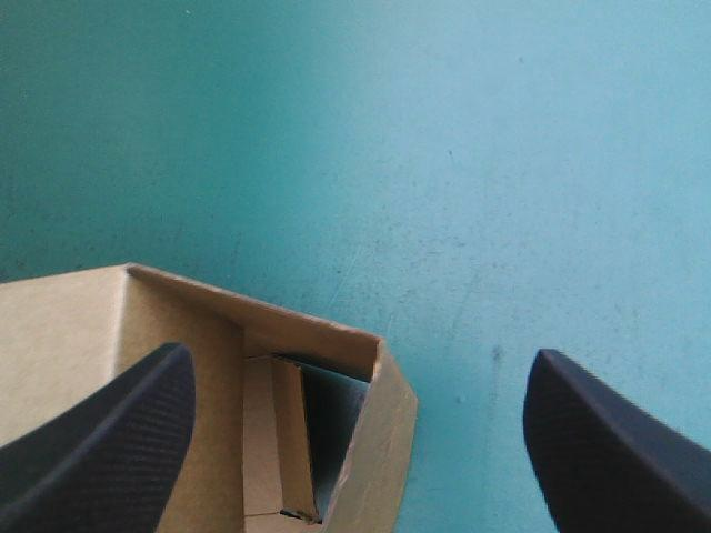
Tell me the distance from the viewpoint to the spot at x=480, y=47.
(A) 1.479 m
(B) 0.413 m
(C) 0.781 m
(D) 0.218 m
(B)
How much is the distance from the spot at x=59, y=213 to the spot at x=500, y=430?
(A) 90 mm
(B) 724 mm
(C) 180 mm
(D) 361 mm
(D)
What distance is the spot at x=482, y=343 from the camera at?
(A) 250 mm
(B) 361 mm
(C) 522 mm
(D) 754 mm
(B)
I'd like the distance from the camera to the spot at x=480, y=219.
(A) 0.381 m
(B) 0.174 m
(A)
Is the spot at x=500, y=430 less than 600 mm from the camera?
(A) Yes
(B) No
(A)
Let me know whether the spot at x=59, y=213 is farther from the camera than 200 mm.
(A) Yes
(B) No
(A)
